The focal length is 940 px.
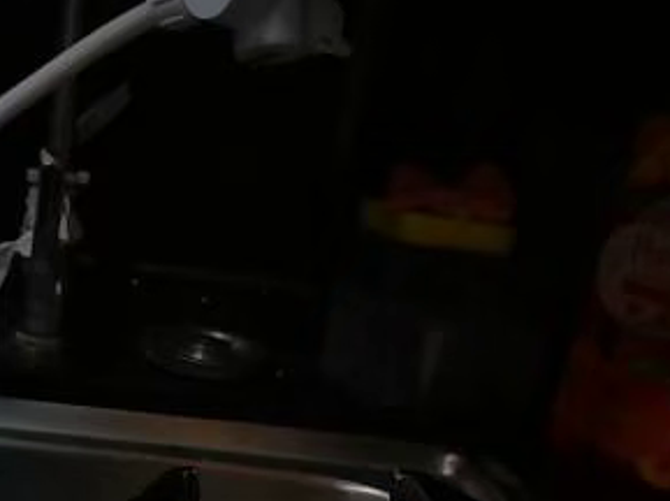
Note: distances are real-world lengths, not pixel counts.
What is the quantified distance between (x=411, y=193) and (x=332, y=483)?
0.583ft

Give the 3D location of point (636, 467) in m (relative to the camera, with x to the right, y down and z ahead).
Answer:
(0.164, 0.119, 0.521)

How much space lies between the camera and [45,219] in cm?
49.9

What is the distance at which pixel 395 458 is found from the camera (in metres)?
0.543

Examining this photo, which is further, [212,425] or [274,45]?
[212,425]

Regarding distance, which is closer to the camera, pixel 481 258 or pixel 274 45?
pixel 274 45

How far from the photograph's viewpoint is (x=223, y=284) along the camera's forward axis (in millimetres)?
623

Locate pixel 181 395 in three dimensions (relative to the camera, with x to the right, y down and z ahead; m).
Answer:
(-0.089, 0.083, 0.530)

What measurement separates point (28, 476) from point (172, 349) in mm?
124

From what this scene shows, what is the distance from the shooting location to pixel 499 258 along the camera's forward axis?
56.9 centimetres

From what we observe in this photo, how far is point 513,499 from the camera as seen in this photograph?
493 millimetres

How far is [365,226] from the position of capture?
0.573m

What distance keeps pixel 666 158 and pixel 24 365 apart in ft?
1.215

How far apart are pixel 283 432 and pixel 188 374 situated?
0.068 metres

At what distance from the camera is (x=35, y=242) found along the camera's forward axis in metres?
0.500

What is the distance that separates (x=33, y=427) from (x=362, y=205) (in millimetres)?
239

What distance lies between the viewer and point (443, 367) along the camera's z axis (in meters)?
0.571

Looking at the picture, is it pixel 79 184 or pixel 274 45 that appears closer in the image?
pixel 274 45

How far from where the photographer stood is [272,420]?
21.25 inches

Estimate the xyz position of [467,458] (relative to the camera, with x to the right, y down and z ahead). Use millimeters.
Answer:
(76, 121, 547)

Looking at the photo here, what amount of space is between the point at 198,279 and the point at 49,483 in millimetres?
185
